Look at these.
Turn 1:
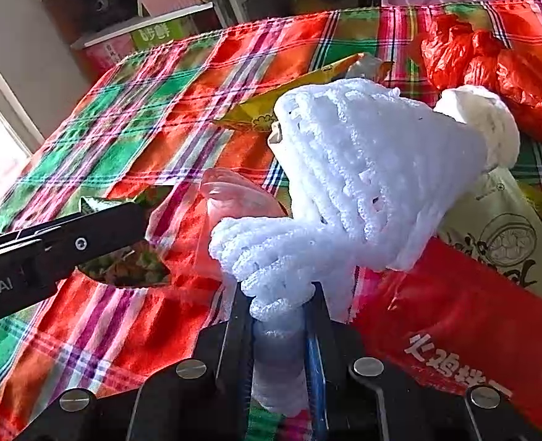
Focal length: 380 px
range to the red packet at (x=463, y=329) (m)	0.127
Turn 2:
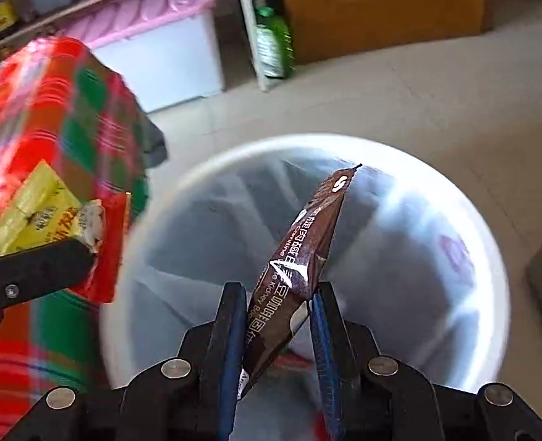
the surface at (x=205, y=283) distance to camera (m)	0.312
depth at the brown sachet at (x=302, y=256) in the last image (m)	0.121
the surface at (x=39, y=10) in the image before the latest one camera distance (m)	1.043
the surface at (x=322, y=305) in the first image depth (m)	0.103
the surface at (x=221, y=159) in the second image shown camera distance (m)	0.285
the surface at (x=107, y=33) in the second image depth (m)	0.913
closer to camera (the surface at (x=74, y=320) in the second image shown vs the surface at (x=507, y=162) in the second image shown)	surface at (x=74, y=320) in the second image shown
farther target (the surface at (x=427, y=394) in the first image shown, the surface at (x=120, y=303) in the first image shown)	surface at (x=120, y=303) in the first image shown
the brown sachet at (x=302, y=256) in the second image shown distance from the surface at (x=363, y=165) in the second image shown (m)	0.174
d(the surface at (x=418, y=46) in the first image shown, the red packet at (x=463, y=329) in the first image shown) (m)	0.252
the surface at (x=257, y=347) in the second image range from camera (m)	0.114
